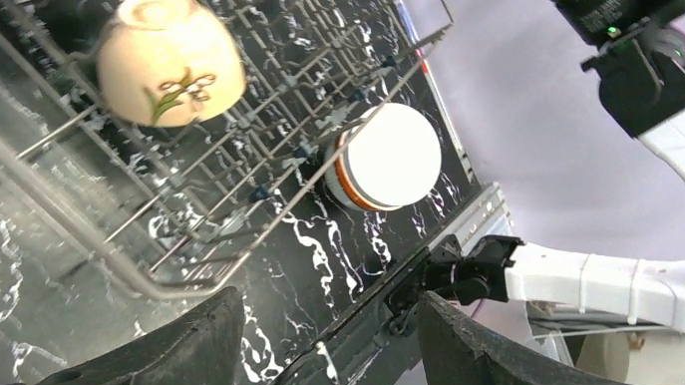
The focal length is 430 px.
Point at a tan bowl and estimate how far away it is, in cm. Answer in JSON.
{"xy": [171, 74], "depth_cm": 31.1}
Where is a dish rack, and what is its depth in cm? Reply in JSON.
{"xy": [217, 194], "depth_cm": 46.3}
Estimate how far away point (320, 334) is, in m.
0.530
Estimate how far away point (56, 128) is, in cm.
37.0
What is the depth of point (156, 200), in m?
0.417
